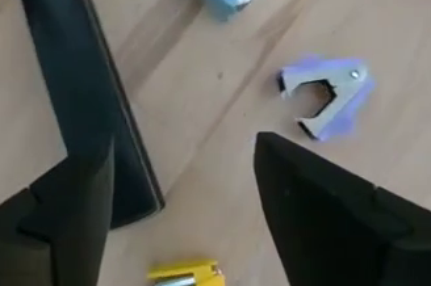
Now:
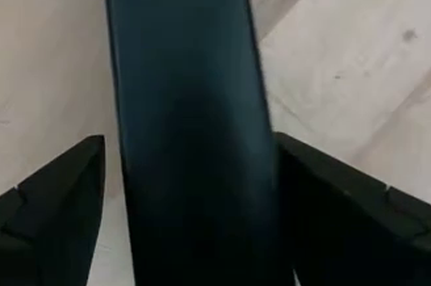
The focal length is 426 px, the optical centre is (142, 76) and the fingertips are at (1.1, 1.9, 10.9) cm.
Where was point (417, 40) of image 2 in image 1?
[224, 77]
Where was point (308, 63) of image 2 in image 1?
[169, 95]
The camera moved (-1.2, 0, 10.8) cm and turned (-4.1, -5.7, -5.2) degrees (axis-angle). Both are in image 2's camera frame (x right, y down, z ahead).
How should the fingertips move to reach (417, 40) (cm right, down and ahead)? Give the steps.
Match in image 1: (224, 77)
Lens distortion: small
Corrected for the turn = (224, 77) rotated by (4.1, 5.7, 5.2) degrees = (270, 56)
Shift in x = 270 - 417 = -147 px
Pixels from centre = 270 - 142 = 128 px
Depth = (focal length * move right - pixels from centre * move ahead) / shift = (426 * (-1.2) - 128 * 10.8) / (-147) = (-511.2 - 1382.4) / (-147) = -1893.6 / (-147) = 12.9 cm
Right of the camera = (x - centre x) * depth / focal length = (417 - 142) * 12.9 / 426 = 8.3 cm
Down from the camera = (y - centre y) * depth / focal length = (40 - 76) * 12.9 / 426 = -1.1 cm
From the fingertips = (right, down, depth) - fingertips = (8.3, -1.1, 12.9) - (1.1, 1.9, 10.9) = (7.2, -3.0, 2.0) cm
Between the fingers? no
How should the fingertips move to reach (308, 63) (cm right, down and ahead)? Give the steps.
Match in image 1: (169, 95)
Lens distortion: small
Corrected for the turn = (169, 95) rotated by (4.1, 5.7, 5.2) degrees = (211, 69)
Shift in x = 211 - 308 = -97 px
Pixels from centre = 211 - 142 = 69 px
Depth = (focal length * move right - pixels from centre * move ahead) / shift = (426 * (-1.2) - 69 * 10.8) / (-97) = (-511.2 - 745.2) / (-97) = -1256.4 / (-97) = 13.0 cm
Right of the camera = (x - centre x) * depth / focal length = (308 - 142) * 13.0 / 426 = 5.1 cm
Down from the camera = (y - centre y) * depth / focal length = (63 - 76) * 13.0 / 426 = -0.4 cm
From the fingertips = (right, down, depth) - fingertips = (5.1, -0.4, 13.0) - (1.1, 1.9, 10.9) = (4.0, -2.3, 2.1) cm
Between the fingers? no
